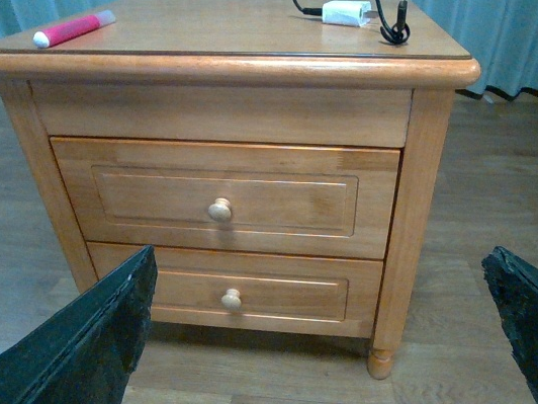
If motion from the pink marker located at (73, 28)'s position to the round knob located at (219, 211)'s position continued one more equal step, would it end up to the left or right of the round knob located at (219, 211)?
Right.
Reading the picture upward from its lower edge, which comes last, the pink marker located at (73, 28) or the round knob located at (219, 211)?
The pink marker.
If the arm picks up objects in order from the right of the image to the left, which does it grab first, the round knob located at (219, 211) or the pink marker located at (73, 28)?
The round knob.
